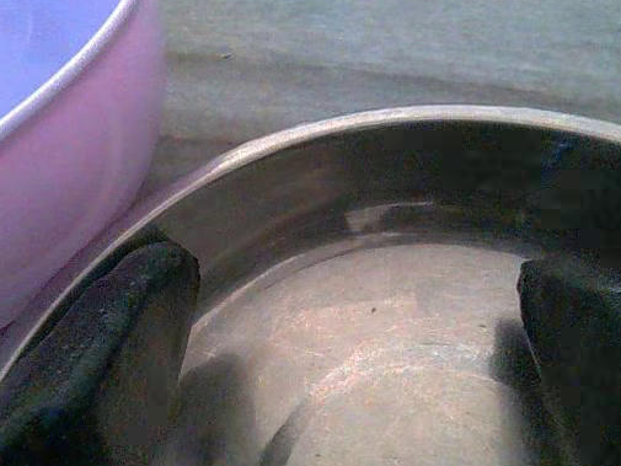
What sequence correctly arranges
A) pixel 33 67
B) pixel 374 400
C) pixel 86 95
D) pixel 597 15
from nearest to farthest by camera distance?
pixel 86 95
pixel 374 400
pixel 33 67
pixel 597 15

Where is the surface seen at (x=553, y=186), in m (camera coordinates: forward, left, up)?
(0.104, -0.051, 0.010)

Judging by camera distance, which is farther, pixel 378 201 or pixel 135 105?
pixel 378 201

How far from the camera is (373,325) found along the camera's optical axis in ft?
0.362

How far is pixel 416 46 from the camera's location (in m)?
0.175

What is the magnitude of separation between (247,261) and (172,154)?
0.060 meters

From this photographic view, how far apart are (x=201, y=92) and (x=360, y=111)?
5.8 centimetres

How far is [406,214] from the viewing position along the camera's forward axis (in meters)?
0.118

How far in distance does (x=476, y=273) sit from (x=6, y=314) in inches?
3.81

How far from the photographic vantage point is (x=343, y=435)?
0.318 ft

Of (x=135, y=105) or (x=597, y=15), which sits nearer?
(x=135, y=105)

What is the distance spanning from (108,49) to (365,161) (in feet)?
0.183

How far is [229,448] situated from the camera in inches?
3.87

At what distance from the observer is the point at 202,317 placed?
0.113 metres

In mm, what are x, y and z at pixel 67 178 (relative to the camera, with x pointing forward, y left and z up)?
(81, 40, 9)

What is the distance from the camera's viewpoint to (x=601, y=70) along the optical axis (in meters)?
0.156

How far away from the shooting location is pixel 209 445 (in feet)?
0.324

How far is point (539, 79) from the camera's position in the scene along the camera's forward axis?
0.157 meters

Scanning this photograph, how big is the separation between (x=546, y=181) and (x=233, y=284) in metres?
0.072

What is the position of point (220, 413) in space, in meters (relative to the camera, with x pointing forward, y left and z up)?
(0.102, 0.019, -0.038)

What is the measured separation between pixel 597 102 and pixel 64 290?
15.1 centimetres

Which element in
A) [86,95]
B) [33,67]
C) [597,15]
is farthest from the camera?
[597,15]

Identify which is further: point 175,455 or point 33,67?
point 33,67
